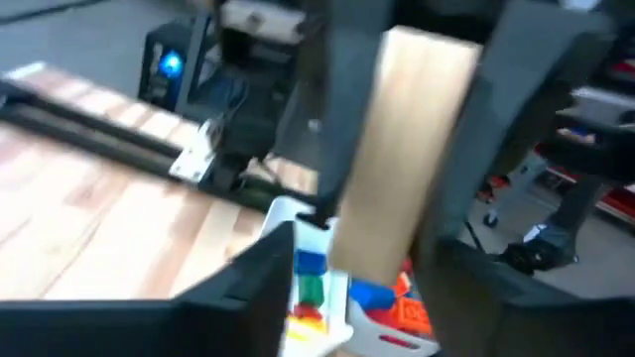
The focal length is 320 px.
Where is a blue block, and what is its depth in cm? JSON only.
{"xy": [373, 297], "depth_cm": 40.0}
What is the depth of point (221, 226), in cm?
50.1
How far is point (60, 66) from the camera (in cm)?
214.0
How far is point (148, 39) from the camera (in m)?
1.862
